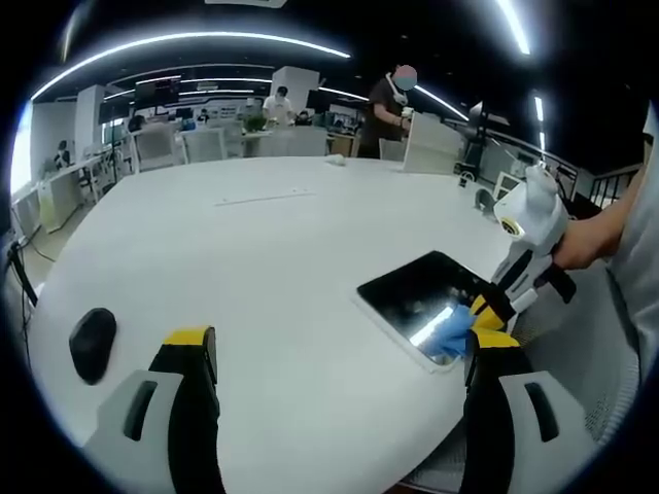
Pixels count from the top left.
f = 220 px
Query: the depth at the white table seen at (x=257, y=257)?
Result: 35.7 centimeters
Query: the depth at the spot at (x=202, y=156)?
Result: 139.2 centimeters
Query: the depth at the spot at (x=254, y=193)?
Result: 65.3 centimeters
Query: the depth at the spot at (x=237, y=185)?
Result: 72.4 centimeters
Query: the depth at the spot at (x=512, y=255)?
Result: 20.9 centimeters
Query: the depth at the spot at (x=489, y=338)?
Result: 8.4 centimeters
